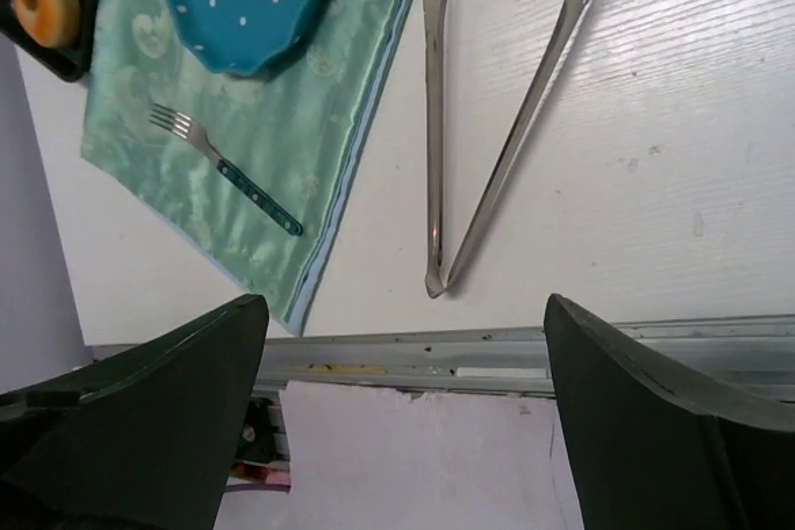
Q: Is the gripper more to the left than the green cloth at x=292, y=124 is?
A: no
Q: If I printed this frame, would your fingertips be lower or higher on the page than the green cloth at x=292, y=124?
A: The fingertips are lower in the frame.
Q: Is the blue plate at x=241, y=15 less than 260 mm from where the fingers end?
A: no
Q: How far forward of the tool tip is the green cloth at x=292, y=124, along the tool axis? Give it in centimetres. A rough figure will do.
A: I'd say 29 cm.
